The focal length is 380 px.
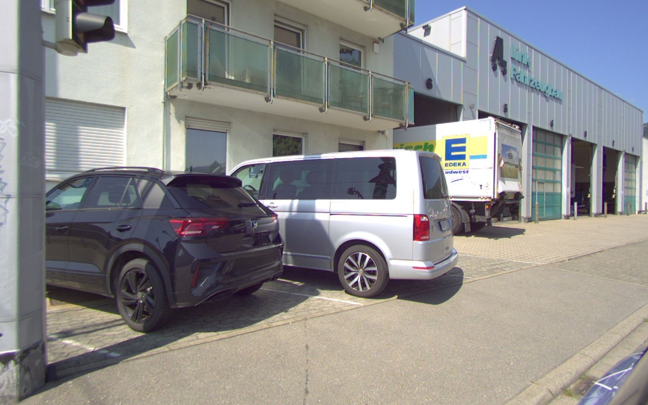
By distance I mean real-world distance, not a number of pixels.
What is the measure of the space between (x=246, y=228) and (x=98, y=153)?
4.75 m

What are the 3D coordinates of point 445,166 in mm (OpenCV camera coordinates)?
(1911, -549, 6082)

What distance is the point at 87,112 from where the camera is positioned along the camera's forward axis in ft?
22.0

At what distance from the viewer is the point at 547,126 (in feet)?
67.0

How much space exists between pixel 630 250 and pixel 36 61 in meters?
13.3

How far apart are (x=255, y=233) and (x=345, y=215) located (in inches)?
61.1

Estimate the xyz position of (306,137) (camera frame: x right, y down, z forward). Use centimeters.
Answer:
(-47, -167, 1003)

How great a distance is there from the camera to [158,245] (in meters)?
3.39

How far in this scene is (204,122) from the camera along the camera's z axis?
818 cm

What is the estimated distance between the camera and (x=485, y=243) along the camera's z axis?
1101 centimetres

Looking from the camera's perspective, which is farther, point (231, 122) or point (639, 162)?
point (639, 162)

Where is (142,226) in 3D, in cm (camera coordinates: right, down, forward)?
(-171, 22, 348)

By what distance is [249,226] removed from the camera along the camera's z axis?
3.85 meters

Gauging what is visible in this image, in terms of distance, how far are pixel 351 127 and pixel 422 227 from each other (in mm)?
6729

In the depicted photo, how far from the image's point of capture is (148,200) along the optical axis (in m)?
3.61

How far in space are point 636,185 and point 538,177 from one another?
1912cm

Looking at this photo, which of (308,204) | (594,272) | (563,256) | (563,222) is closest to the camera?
(308,204)

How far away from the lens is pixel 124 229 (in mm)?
3543

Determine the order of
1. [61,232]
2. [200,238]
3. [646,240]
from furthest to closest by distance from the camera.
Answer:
[646,240] → [61,232] → [200,238]

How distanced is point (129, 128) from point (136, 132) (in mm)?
164

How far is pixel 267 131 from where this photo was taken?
912cm

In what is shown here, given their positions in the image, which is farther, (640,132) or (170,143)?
(640,132)

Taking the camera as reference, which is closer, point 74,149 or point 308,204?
point 308,204
